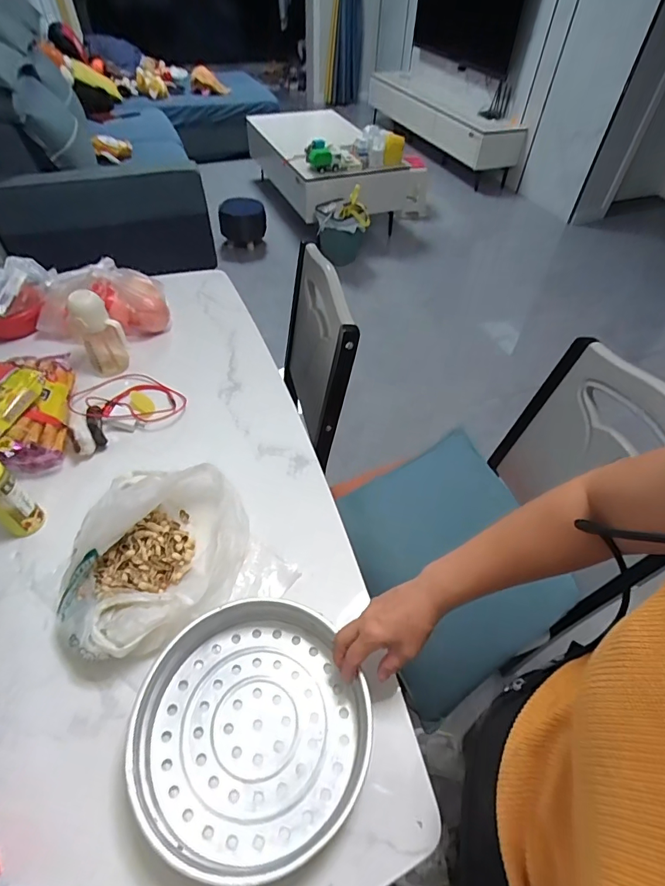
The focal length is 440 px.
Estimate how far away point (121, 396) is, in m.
0.856
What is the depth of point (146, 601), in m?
0.578
